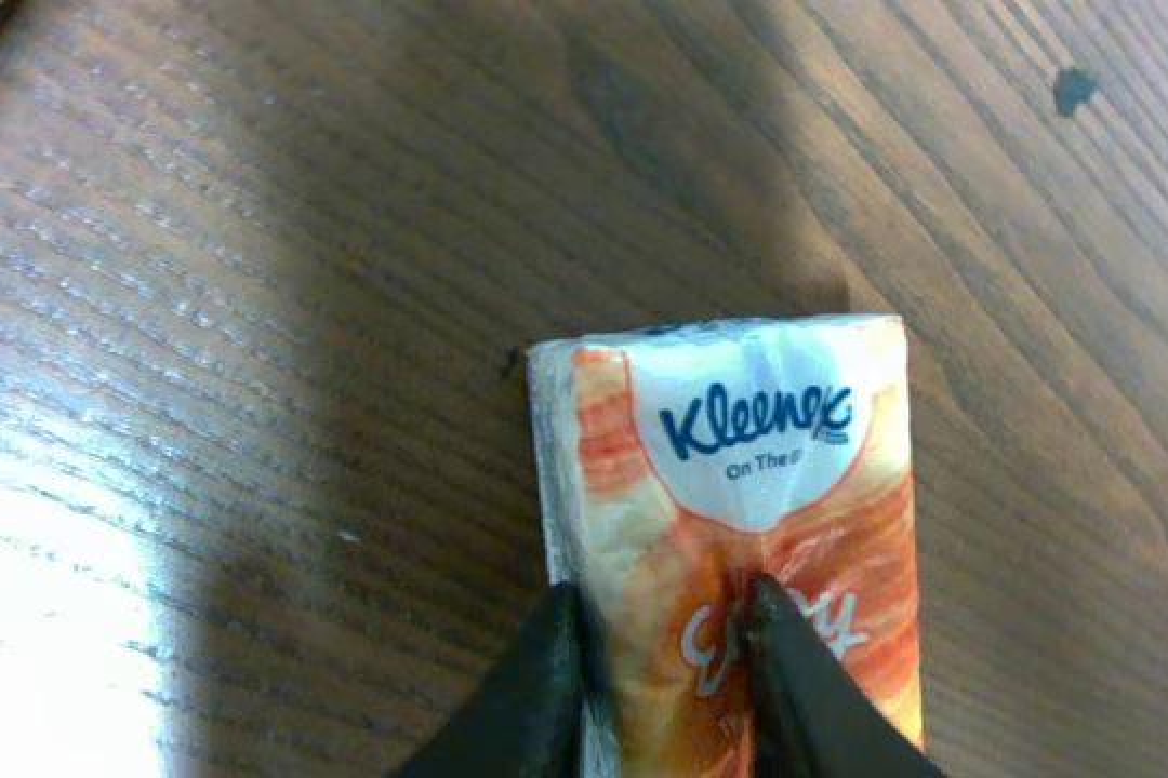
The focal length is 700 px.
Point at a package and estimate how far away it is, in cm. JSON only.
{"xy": [723, 424], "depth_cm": 8.8}
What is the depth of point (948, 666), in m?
0.14
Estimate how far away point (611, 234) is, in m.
0.11
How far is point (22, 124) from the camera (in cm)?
7.8
